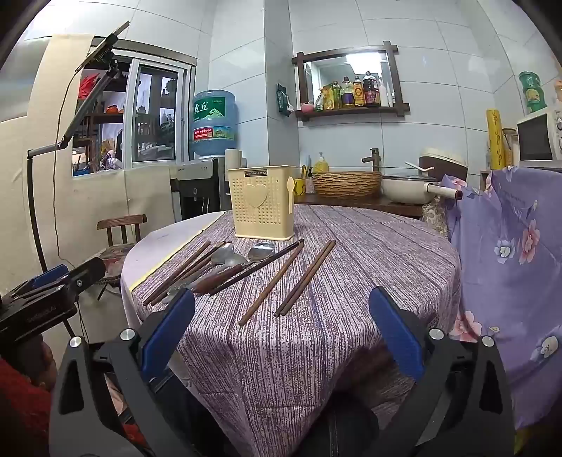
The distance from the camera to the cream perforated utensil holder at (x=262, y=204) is 0.453 meters.
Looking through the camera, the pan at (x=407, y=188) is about 0.800 meters away.
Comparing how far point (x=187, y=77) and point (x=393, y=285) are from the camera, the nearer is point (x=393, y=285).
